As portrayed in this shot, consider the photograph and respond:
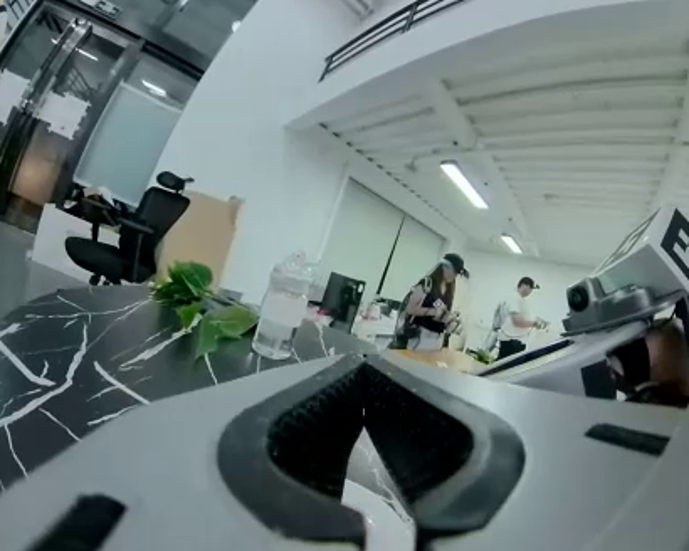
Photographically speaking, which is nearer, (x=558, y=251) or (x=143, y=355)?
(x=143, y=355)

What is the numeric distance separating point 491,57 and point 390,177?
2996 mm

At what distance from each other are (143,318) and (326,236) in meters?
3.315

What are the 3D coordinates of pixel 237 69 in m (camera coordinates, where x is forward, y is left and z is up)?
(2.328, 1.345, 2.412)

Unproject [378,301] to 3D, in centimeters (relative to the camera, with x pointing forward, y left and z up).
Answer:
(483.5, -65.1, -50.4)

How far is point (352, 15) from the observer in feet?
9.007

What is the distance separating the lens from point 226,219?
2738mm

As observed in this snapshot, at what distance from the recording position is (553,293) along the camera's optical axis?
428.9 centimetres

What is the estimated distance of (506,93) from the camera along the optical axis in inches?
59.26

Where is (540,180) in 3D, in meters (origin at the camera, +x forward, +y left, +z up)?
(2.486, -2.437, 1.105)

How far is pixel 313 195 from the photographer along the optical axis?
3.362 meters

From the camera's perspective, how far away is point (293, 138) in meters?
2.971

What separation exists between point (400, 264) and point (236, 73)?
420.2cm

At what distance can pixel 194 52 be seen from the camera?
2096 mm

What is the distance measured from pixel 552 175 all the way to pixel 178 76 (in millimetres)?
4665

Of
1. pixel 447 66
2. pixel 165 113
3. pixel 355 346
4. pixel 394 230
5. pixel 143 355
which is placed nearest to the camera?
pixel 143 355

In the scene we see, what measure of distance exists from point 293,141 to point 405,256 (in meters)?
3.068

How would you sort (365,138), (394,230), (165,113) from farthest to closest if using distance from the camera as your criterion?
(394,230) → (365,138) → (165,113)

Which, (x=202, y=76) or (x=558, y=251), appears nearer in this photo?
(x=202, y=76)

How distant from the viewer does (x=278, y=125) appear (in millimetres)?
2810

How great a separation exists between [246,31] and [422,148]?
2.764 meters

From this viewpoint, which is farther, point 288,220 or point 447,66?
point 288,220

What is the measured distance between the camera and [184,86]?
2.251 m
